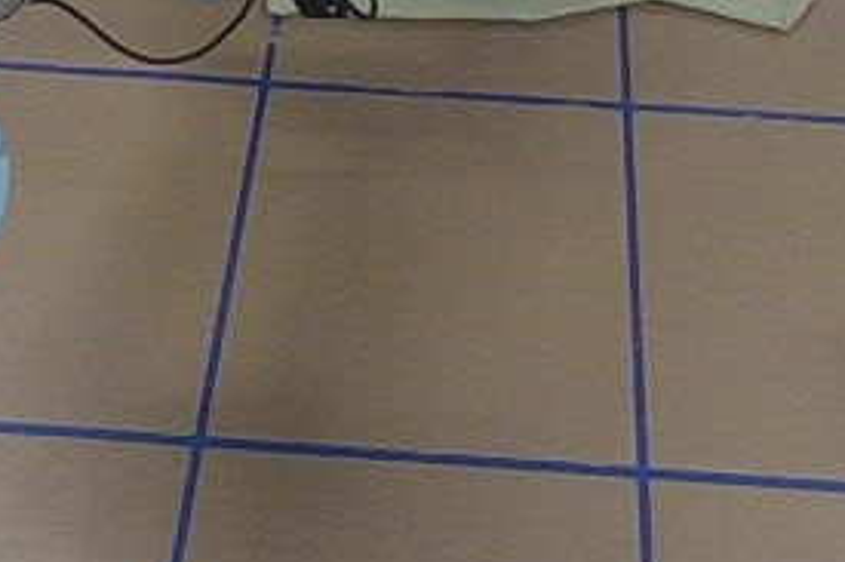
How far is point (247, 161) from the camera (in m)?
1.196
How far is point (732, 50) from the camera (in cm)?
128.7
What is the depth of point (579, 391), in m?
1.054
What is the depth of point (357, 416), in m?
1.037
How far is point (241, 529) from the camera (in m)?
0.981
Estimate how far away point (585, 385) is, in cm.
105.6
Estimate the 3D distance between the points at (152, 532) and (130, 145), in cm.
40.5
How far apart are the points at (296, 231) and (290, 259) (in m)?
0.033
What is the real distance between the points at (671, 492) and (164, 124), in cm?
63.3
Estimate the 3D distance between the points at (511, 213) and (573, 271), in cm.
8.7
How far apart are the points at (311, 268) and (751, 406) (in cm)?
43.4
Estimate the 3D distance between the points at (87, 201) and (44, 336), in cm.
15.1
